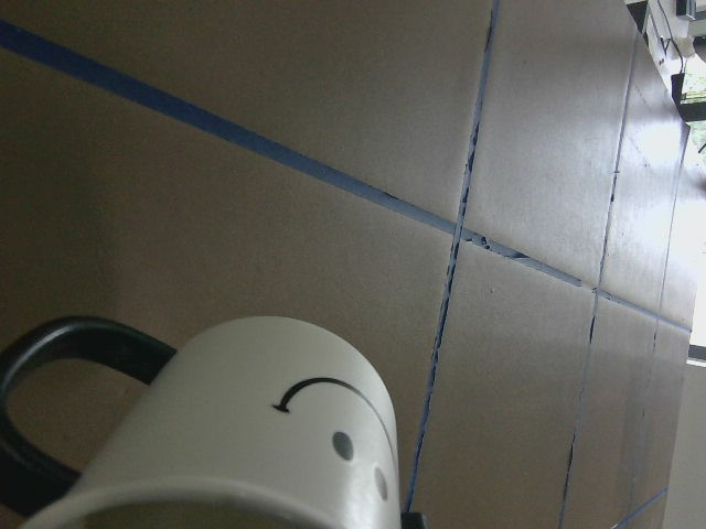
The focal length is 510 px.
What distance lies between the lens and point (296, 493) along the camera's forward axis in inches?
3.53

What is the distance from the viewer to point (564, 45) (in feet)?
1.815

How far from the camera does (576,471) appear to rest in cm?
71.4

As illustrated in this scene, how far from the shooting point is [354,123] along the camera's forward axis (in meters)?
0.328

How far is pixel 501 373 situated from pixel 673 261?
0.732 m

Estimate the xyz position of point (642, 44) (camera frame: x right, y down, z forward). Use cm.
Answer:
(43.2, -33.3, 76.3)

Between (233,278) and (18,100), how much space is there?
122 mm

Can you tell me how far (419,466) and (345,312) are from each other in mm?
169

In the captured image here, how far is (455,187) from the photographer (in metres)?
0.421

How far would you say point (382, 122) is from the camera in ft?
1.138

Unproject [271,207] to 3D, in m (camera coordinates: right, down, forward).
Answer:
(-0.045, -0.033, 0.286)

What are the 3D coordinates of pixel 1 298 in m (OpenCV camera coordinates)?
(-0.135, 0.012, 0.195)

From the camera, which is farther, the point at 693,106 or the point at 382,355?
the point at 693,106

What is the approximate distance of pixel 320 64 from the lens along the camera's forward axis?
11.90 inches

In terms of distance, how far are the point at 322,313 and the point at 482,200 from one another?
0.679ft

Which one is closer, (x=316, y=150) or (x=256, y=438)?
(x=256, y=438)

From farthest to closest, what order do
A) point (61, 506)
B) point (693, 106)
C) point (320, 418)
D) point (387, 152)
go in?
point (693, 106) → point (387, 152) → point (320, 418) → point (61, 506)

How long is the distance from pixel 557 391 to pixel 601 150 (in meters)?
0.317

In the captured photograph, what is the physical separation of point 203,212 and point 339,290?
109 mm

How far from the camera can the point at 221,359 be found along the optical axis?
12.8cm

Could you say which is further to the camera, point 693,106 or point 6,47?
point 693,106

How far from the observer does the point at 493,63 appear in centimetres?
44.6

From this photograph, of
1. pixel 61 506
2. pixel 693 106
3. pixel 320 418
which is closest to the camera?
pixel 61 506
